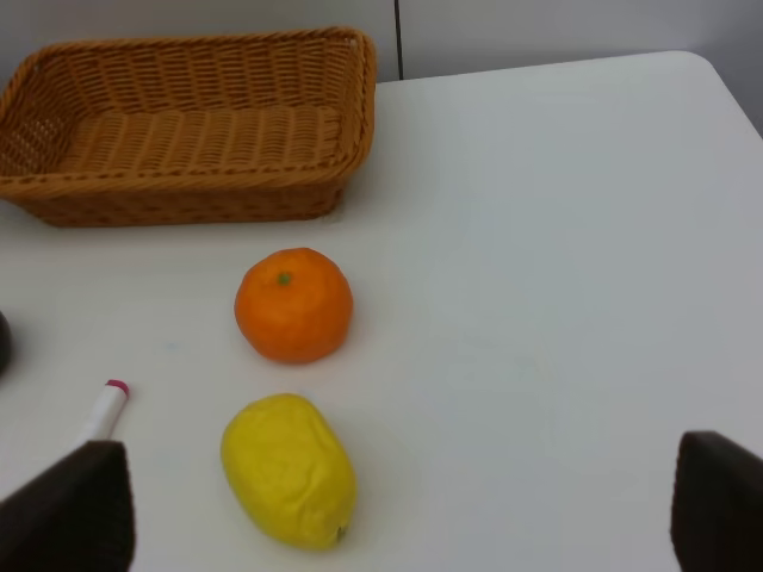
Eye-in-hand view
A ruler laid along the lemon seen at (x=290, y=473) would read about 0.081 m.
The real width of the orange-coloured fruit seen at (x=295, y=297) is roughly 0.069 m.
